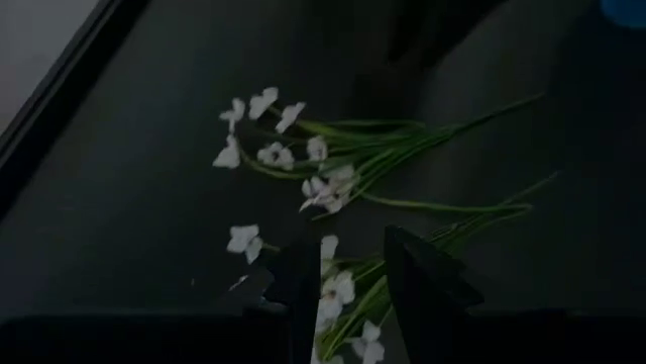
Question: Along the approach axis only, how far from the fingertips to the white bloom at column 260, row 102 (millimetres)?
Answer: 274 millimetres

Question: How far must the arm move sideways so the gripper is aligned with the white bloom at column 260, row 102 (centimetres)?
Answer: Left by 8.2 centimetres

